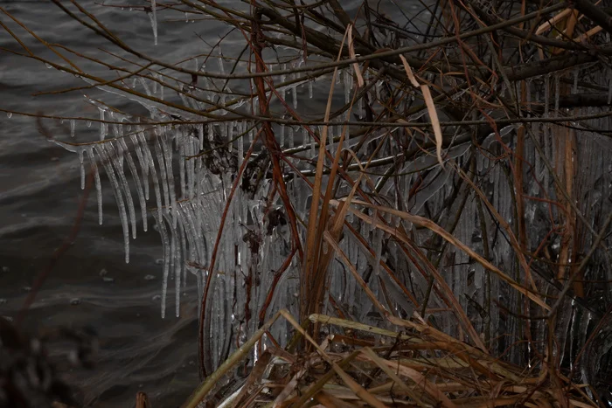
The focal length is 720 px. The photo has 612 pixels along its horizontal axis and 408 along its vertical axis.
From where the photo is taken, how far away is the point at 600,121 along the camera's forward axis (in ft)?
9.43

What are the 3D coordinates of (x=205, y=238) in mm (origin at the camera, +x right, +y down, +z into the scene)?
(-387, 134, 2770)

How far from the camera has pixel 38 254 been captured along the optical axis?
4406mm

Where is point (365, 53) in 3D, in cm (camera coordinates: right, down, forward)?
(19, -49, 236)

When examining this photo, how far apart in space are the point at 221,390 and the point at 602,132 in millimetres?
1344

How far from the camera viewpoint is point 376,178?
109 inches

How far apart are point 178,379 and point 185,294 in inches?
28.4

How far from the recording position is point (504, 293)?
3.02m

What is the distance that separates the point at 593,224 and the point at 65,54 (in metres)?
4.54

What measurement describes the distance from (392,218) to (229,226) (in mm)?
621

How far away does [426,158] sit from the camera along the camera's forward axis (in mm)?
3018

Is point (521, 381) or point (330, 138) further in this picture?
point (330, 138)

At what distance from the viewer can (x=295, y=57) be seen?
2.81 m

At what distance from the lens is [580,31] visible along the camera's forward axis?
242 cm

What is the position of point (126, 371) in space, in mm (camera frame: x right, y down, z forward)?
(-925, 865, 3723)

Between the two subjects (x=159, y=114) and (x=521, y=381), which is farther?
(x=159, y=114)

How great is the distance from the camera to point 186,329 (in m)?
4.07

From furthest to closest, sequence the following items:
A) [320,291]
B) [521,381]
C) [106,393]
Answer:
[106,393] → [320,291] → [521,381]

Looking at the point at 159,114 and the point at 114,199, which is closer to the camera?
the point at 159,114

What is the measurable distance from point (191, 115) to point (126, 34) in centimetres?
401

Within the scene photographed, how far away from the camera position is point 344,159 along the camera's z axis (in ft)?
7.78

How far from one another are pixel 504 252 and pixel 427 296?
2.93ft

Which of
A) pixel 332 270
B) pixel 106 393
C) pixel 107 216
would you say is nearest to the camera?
pixel 332 270
